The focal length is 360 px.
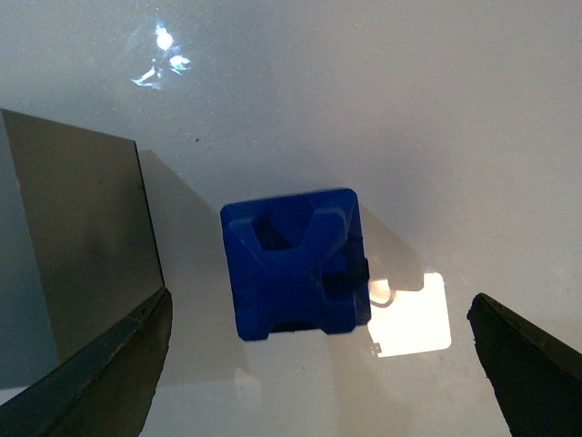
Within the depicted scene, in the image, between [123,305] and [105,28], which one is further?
[105,28]

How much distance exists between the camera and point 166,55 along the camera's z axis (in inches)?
7.38

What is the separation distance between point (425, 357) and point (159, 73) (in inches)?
7.93

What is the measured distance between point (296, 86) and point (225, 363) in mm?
151

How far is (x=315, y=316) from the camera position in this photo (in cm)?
9.8

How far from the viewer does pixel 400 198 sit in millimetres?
180

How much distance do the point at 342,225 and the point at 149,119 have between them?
0.450 ft

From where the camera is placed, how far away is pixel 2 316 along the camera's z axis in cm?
11.7

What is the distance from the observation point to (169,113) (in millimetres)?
189

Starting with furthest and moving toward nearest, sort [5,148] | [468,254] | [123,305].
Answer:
[468,254] → [123,305] → [5,148]

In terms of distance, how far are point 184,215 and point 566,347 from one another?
0.166 m

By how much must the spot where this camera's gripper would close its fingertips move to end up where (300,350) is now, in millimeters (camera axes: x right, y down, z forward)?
(-3, 45, 90)

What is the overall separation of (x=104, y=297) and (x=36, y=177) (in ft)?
0.169

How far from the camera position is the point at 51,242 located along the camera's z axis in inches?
4.84

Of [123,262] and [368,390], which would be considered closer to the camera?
[123,262]

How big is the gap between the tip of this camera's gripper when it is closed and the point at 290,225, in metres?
0.025

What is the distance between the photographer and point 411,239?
181mm

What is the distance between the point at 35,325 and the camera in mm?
117

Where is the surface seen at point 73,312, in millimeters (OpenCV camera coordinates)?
(-77, 32, 127)

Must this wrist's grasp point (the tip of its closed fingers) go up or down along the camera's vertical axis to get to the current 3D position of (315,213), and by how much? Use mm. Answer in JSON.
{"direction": "up", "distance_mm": 25}

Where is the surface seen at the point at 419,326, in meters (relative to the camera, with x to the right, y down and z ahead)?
(0.065, 0.053, 0.184)

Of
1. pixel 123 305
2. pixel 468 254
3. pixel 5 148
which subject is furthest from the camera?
pixel 468 254

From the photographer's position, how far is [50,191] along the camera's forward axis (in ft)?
0.413

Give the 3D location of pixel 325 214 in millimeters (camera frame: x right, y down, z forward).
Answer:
(10, -2, 102)

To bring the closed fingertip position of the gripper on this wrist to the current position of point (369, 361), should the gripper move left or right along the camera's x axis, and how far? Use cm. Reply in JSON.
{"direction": "right", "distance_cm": 3.3}

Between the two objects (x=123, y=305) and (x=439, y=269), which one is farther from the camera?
(x=439, y=269)

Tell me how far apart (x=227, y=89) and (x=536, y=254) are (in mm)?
174
